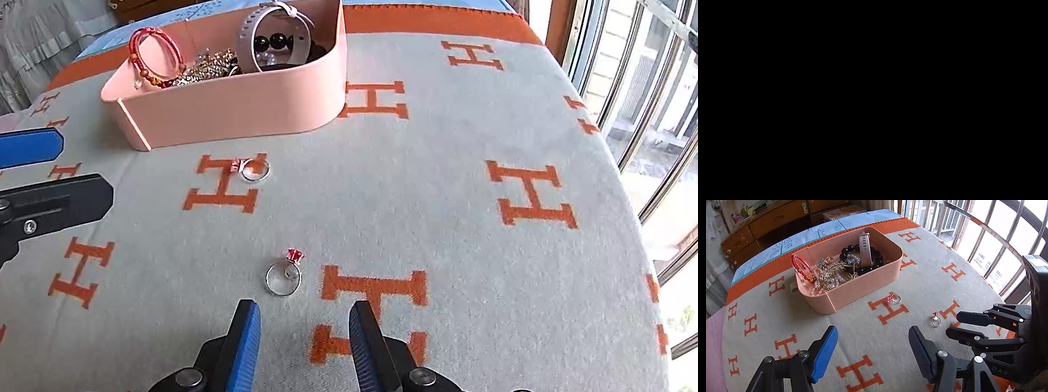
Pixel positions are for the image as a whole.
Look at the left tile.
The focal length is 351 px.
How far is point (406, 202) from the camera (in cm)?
17.2
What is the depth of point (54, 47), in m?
1.046
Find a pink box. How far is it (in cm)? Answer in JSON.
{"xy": [231, 116], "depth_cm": 20.8}
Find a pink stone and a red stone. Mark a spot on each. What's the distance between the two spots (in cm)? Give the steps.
Pink stone: pixel (255, 170), depth ≈ 20.4 cm
Red stone: pixel (283, 277), depth ≈ 16.0 cm
Gap across the image ≈ 6.0 cm
Depth gap = 20.4 - 16.0 = 4.4 cm
Total distance = sqrt(gap across the image^2 + depth gap^2) = sqrt(6.0^2 + 4.4^2) = 7.4 cm
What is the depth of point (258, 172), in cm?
20.2
